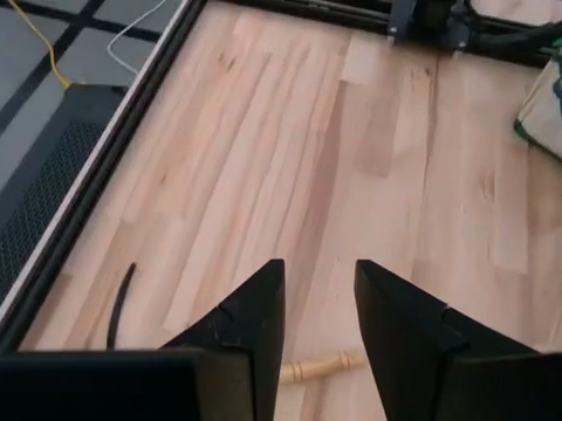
d_depth(the point at x=120, y=29, the point at x=360, y=112) = 127 cm
depth order the point at x=218, y=158 vs the point at x=16, y=194 - farther = the point at x=16, y=194
depth to the point at x=473, y=331 = 6 cm
farther object (the point at x=361, y=180 | the point at x=61, y=371) = the point at x=361, y=180
the point at x=361, y=180 to the point at x=16, y=194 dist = 57 cm
